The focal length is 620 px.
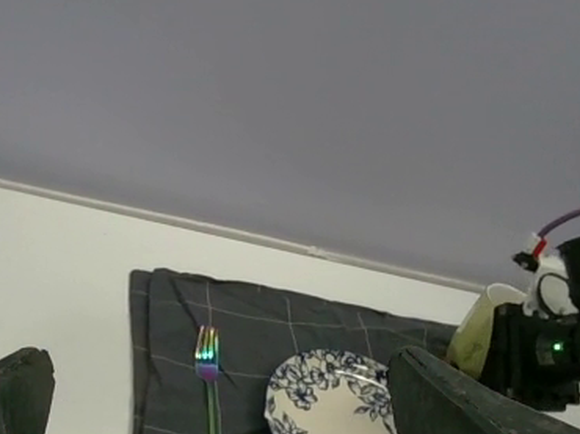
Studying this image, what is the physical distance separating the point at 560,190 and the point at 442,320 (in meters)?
0.259

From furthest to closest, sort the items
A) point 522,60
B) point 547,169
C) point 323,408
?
point 547,169 → point 522,60 → point 323,408

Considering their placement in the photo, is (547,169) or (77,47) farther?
(547,169)

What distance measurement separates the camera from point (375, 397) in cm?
64.9

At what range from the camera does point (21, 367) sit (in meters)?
0.124

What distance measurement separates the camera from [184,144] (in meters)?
0.768

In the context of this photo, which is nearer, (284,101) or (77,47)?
(77,47)

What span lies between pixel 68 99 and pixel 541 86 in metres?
0.581

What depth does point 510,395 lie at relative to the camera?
582 mm

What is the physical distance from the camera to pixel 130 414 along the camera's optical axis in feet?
1.691

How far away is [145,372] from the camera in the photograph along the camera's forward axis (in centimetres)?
55.9

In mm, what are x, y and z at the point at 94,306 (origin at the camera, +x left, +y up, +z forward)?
(201, -91, 611)

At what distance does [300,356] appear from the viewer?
2.091 ft

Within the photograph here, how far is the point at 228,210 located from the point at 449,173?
305 millimetres

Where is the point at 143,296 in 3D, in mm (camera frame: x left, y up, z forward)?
(159, -86, 649)

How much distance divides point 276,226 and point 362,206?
12.3 cm

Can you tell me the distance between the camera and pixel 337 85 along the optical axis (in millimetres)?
763

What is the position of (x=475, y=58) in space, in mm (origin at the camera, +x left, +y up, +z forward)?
(-221, 187, 777)

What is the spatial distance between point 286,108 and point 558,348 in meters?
0.408

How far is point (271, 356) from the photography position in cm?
64.4

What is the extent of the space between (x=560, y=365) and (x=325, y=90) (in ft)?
1.333

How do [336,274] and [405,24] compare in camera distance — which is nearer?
[405,24]

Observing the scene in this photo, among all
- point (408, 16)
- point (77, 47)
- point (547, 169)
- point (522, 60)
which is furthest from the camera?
point (547, 169)
